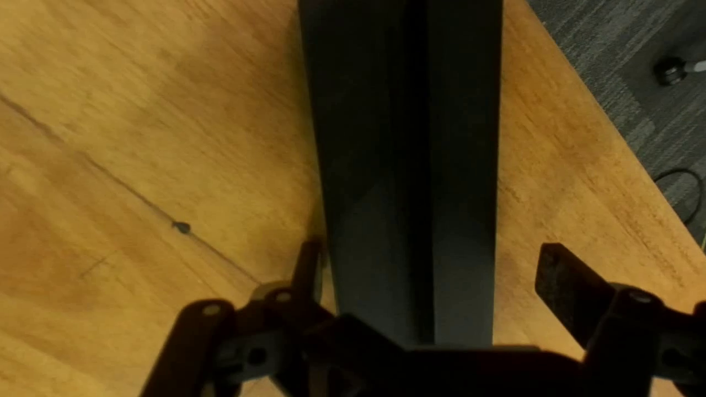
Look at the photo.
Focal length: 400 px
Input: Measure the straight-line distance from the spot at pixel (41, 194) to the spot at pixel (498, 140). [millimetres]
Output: Looks like 163 mm.
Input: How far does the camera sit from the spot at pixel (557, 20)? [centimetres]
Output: I'd estimate 88.5 cm.
